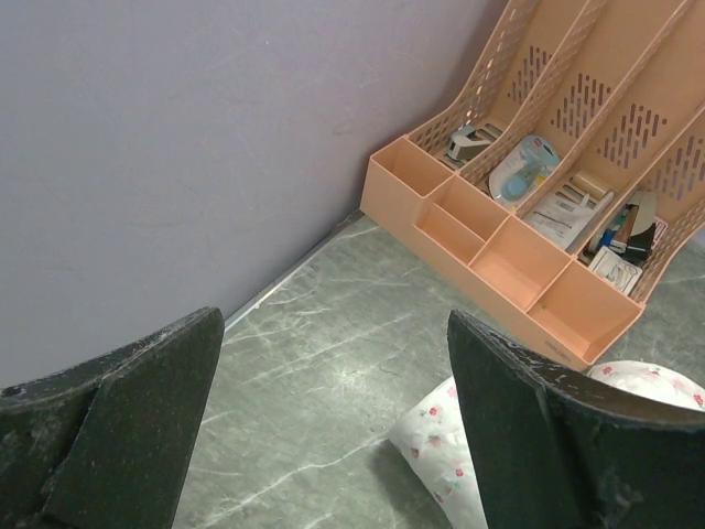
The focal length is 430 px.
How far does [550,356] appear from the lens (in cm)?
47.2

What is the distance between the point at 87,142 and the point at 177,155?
6.2 cm

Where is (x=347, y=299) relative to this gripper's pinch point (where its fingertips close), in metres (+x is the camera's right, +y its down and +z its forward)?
(-0.005, 0.018, 0.344)

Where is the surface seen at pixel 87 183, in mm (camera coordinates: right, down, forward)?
(-153, -49, 248)

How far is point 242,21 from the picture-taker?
0.263 metres

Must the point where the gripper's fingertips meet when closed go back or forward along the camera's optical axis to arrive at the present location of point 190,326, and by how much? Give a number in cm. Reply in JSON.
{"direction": "back", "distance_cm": 3.0}

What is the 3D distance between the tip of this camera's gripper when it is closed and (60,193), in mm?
197

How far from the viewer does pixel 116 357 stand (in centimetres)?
9.3

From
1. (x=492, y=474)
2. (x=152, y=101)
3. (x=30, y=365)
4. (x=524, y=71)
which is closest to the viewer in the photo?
(x=492, y=474)

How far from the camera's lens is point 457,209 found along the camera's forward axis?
52.1 cm

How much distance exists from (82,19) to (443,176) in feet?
1.295

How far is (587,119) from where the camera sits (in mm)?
610

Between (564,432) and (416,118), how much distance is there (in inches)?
21.03

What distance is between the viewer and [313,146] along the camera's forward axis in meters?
0.411

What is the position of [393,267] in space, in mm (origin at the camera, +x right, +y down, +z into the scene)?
(52, 0, 527)

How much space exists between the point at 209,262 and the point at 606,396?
0.360 m

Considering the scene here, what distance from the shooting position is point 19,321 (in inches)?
10.59

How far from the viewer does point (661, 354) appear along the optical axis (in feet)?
1.667

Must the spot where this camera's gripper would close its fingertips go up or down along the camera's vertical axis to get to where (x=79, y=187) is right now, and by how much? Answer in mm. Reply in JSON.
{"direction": "up", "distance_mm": 65}

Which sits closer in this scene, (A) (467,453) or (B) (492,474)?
(B) (492,474)

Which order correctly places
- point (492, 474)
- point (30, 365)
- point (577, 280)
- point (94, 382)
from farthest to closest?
point (577, 280)
point (30, 365)
point (492, 474)
point (94, 382)

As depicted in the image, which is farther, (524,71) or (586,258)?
(524,71)

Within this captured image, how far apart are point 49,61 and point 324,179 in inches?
11.54

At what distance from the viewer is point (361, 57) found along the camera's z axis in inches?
15.13

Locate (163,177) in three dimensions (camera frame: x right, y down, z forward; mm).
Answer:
(-127, -60, 290)

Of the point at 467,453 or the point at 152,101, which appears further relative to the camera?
the point at 467,453

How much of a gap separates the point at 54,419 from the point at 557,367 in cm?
9.9
